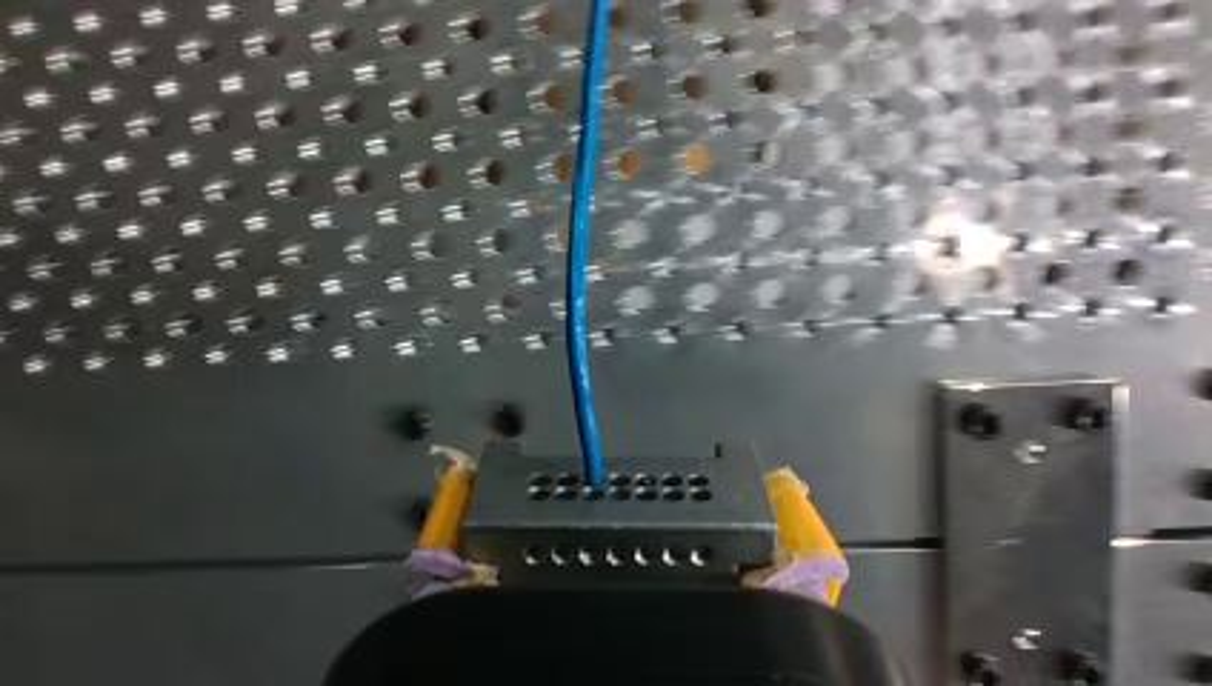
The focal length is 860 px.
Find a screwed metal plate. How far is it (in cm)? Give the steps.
Position in the image: (1021, 501)
Endpoints: (939, 533), (1113, 533)
Size in the image = 1113 - 939 = 174 px
Actual size ≈ 4.9 cm
Depth = focal length * actual size / size in the image = 860 * 4.9 / 174 = 24.2 cm
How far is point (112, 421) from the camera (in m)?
0.275
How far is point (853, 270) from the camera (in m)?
0.251
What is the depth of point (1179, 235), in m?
0.243
